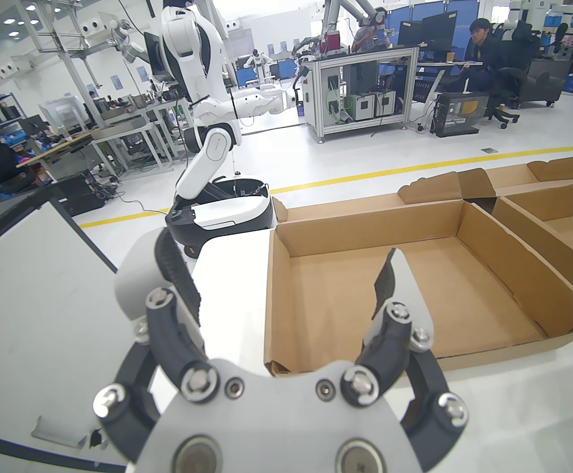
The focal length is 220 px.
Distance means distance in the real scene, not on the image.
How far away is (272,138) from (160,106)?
1684 mm

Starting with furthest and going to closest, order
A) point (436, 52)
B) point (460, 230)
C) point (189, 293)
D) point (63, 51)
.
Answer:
point (63, 51) → point (436, 52) → point (460, 230) → point (189, 293)

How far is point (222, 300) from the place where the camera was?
353mm

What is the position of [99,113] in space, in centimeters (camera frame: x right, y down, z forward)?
(-281.7, -197.8, 314.5)

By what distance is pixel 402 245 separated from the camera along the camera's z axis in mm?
363

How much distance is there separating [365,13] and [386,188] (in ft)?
8.07

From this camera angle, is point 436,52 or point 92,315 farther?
point 436,52

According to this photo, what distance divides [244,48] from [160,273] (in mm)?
5859

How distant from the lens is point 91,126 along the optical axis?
3189mm

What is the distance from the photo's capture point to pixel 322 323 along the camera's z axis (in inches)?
11.07

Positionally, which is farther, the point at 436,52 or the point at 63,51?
the point at 63,51

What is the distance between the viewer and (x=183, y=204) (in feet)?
4.85

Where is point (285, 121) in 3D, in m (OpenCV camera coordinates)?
(0.110, -2.152, 3.848)

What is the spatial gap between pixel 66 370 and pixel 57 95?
589.7 centimetres

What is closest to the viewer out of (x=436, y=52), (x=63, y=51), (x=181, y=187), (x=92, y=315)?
(x=92, y=315)

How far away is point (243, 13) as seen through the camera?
3.90 m

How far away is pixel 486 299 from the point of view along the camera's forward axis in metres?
0.26

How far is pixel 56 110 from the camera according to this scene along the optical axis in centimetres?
269.0

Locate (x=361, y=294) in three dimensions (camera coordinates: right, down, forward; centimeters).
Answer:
(11.8, 7.8, 30.5)

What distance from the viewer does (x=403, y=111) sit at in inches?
109.08

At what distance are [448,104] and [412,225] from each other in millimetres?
2943

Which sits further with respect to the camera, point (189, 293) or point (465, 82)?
point (465, 82)

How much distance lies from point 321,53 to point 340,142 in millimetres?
1133
